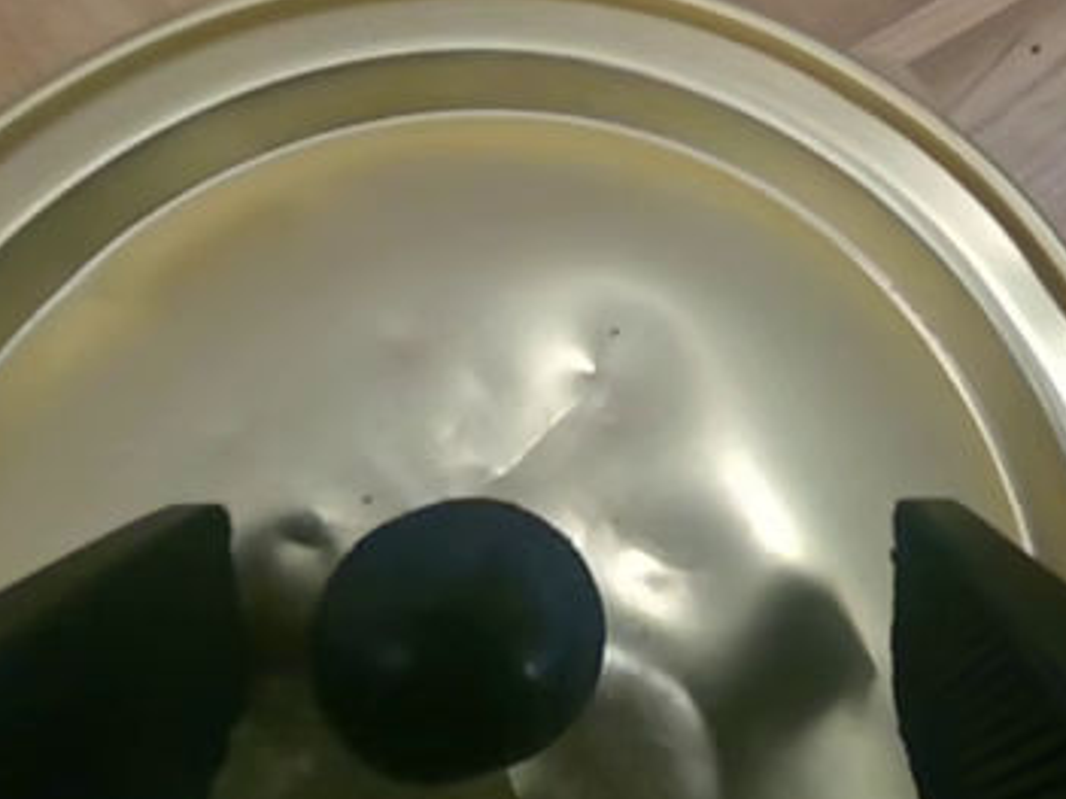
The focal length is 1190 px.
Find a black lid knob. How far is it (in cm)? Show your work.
Location: (460, 639)
Edge pixels: (317, 693), (596, 588)
Size in the image = sqrt((596 - 317)^2 + (693 - 588)^2) = 298 px
Actual size: about 3.0 cm
Distance = focal length * actual size / size in the image = 1190 * 3.0 / 298 = 12.0 cm
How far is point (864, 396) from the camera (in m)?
0.144
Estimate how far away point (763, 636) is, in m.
0.131
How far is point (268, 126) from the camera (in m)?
0.148
